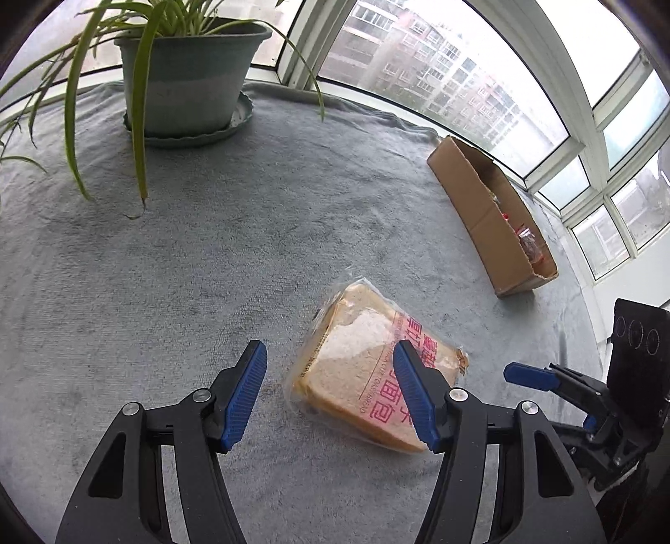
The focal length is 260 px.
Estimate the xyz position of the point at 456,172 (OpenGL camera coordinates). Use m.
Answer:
(0.185, 0.155, -0.323)

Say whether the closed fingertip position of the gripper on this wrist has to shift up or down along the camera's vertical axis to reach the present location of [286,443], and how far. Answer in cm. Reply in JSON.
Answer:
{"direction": "down", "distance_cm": 6.2}

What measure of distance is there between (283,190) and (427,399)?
0.656 feet

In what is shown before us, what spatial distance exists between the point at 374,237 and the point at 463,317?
124 millimetres

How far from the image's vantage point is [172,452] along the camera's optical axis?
9.9 centimetres

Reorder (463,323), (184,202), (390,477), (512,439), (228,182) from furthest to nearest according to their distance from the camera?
(463,323) → (228,182) → (184,202) → (390,477) → (512,439)

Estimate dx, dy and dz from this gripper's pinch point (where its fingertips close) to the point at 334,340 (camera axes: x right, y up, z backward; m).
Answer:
(0.003, 0.002, -0.006)

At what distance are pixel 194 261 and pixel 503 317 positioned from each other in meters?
0.337

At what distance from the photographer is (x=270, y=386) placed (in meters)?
0.142

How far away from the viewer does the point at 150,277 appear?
13.8 cm

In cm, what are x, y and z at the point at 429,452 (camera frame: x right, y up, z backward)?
(7.6, -13.4, -15.6)

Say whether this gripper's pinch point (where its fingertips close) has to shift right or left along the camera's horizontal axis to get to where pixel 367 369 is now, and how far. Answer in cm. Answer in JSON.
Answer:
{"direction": "right", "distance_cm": 2.0}

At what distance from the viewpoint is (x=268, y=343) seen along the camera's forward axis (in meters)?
0.153

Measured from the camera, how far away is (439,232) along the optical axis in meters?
0.288

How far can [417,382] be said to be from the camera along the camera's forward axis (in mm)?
83

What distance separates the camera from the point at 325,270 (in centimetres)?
19.6

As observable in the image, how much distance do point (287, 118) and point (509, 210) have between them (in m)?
0.416

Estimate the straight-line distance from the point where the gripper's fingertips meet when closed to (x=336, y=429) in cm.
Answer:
6.2

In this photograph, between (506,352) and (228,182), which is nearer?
(228,182)

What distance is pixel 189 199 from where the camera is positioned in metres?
0.176

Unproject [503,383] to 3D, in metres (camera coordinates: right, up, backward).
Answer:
(0.193, -0.118, -0.222)

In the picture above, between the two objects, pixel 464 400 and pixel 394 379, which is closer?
pixel 464 400

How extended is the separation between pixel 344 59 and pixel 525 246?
1.426 feet

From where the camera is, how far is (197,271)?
6.09 inches

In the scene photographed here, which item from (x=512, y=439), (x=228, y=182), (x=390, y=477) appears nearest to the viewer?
(x=512, y=439)

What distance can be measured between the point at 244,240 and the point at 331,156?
0.158m
